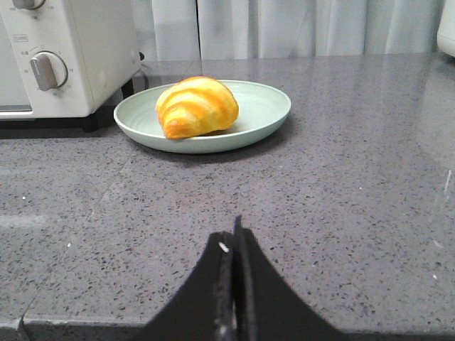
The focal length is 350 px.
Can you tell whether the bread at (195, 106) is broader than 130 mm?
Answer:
Nope
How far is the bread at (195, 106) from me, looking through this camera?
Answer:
12.4 in
